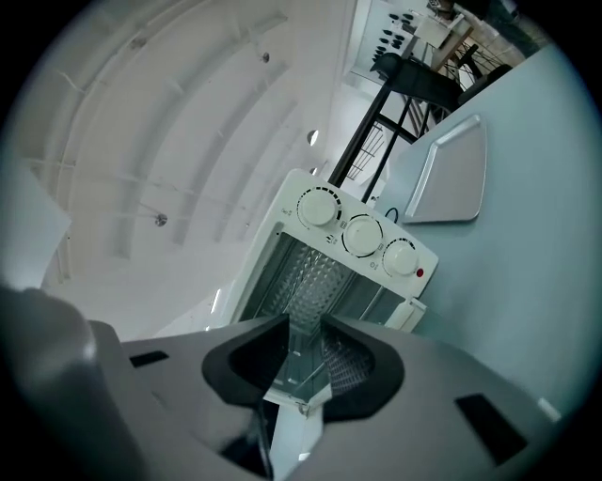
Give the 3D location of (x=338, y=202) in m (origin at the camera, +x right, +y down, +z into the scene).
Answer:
(0.041, -0.051, 0.162)

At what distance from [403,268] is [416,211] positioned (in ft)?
0.81

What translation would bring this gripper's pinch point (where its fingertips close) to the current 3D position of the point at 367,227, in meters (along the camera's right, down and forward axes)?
(0.082, -0.073, 0.053)

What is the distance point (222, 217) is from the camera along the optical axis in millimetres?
3613

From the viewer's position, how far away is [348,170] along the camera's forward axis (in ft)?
2.41

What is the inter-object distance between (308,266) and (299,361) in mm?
279

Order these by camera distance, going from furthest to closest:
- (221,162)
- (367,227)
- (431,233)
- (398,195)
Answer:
(221,162)
(398,195)
(431,233)
(367,227)

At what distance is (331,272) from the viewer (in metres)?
0.43

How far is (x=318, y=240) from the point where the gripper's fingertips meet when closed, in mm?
90

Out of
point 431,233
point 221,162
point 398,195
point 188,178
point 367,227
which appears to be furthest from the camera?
point 221,162

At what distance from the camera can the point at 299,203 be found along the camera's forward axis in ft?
0.54

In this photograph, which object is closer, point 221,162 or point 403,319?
point 403,319

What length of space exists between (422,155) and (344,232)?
507 mm

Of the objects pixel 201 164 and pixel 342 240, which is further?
pixel 201 164

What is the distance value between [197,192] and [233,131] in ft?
5.16

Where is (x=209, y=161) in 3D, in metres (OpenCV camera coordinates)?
(-1.996, -1.770, 2.414)

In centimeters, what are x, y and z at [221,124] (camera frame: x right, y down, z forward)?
(-167.6, -245.3, 212.9)

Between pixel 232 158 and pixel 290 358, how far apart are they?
12.916 ft

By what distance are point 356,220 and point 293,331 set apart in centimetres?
43.1

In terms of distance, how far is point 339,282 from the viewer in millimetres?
429

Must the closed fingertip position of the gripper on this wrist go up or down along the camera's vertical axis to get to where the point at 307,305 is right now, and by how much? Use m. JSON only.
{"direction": "down", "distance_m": 0.147}

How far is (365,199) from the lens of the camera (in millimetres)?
771

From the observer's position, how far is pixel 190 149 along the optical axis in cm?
188.4

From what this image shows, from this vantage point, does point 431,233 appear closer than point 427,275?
No

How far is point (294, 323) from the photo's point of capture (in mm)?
452

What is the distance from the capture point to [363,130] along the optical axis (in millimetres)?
689

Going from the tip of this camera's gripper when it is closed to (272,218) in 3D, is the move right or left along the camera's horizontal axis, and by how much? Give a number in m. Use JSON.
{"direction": "left", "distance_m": 0.032}
